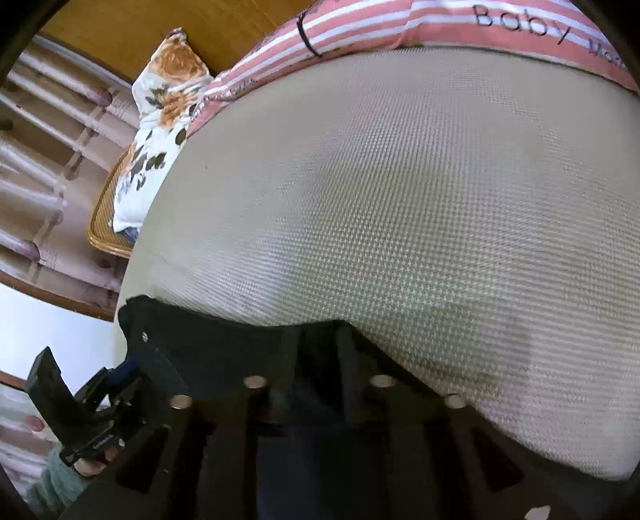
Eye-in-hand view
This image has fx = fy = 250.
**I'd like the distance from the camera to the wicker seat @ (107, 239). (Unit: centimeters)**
64.4

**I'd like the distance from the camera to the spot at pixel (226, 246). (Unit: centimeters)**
20.2

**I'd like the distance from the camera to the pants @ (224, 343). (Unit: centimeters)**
15.2

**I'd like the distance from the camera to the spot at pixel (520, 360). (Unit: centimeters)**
7.3

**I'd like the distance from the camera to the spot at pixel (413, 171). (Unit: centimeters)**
12.8

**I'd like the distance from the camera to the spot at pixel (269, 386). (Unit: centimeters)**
7.5

